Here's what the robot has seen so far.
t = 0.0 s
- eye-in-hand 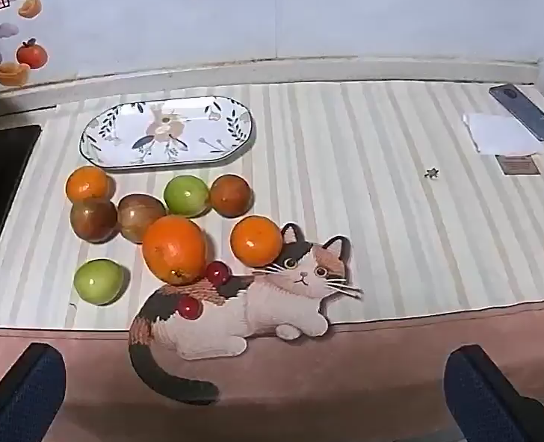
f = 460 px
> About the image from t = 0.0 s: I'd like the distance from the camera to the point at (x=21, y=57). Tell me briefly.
Roughly 710 mm from the viewpoint.
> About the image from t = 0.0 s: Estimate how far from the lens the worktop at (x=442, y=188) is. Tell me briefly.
Estimated at 646 mm.
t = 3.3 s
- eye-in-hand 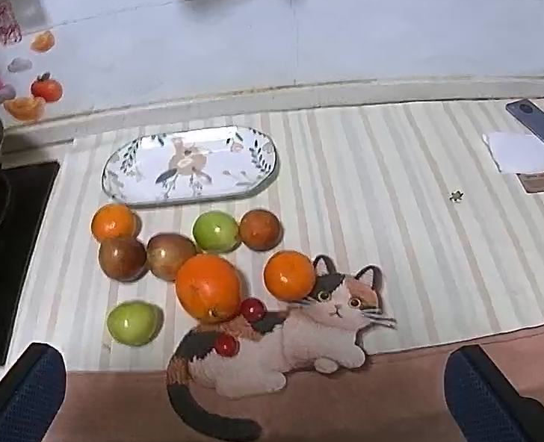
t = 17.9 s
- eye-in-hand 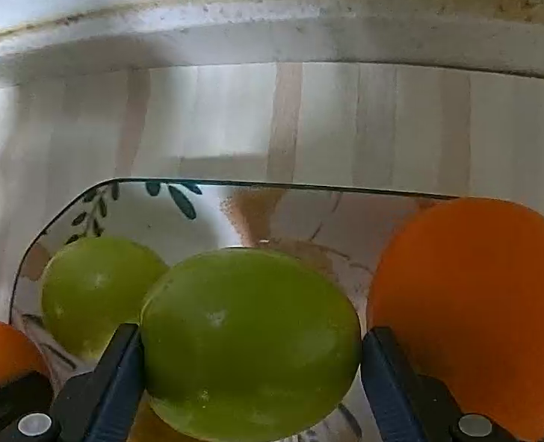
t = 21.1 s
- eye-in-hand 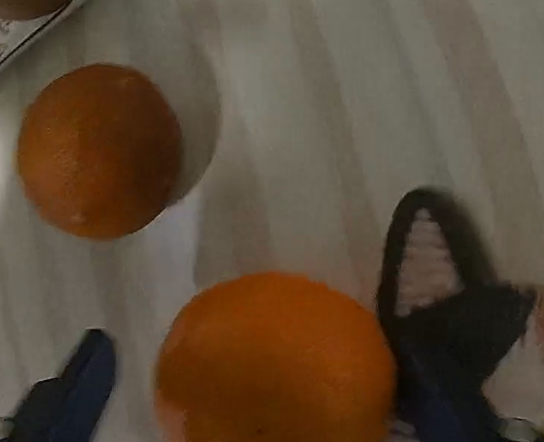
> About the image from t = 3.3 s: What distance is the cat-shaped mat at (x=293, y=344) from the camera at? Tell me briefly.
That's 525 mm.
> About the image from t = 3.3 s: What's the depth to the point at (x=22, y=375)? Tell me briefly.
Looks like 90 mm.
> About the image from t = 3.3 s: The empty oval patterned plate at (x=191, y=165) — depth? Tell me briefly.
727 mm, roughly.
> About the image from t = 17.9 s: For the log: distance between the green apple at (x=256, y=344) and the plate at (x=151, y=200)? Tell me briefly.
Roughly 115 mm in a straight line.
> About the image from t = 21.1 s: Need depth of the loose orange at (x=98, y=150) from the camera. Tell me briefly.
Somewhere near 110 mm.
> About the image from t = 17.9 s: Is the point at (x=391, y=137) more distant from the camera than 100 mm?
Yes
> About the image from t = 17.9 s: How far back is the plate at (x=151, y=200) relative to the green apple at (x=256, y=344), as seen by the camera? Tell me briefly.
My estimate is 98 mm.
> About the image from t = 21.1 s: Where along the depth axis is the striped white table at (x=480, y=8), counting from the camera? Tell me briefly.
Depth: 116 mm.
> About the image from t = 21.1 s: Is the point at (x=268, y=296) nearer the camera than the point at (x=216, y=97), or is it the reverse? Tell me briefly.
The point at (x=268, y=296) is closer to the camera.
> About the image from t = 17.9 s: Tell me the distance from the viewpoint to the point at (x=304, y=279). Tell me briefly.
107 mm.
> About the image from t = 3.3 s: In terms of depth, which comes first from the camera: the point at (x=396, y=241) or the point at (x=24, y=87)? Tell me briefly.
Should be the point at (x=396, y=241).
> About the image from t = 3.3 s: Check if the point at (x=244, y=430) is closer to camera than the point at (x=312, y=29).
Yes
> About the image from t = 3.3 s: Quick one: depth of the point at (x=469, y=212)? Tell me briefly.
Roughly 639 mm.
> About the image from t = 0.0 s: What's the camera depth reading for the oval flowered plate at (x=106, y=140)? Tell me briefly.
Somewhere near 703 mm.
